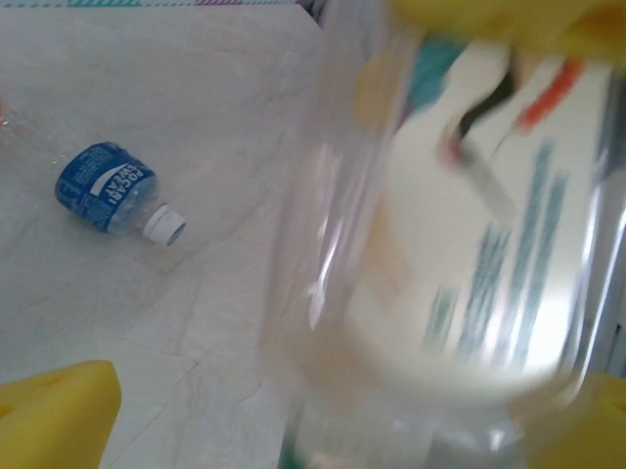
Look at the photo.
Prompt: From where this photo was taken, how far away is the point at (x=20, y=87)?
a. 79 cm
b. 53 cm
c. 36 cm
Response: c

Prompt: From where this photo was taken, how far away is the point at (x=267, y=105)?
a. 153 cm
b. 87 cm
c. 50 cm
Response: c

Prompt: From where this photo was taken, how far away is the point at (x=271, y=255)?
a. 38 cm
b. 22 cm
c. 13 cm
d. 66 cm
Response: a

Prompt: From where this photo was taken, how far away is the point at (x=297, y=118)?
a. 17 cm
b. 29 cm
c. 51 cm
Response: c

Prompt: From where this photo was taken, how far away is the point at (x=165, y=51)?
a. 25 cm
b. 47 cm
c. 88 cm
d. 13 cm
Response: b

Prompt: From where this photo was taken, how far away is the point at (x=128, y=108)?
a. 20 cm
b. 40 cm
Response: b

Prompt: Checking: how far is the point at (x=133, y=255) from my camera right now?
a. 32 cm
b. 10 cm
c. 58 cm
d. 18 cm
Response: a

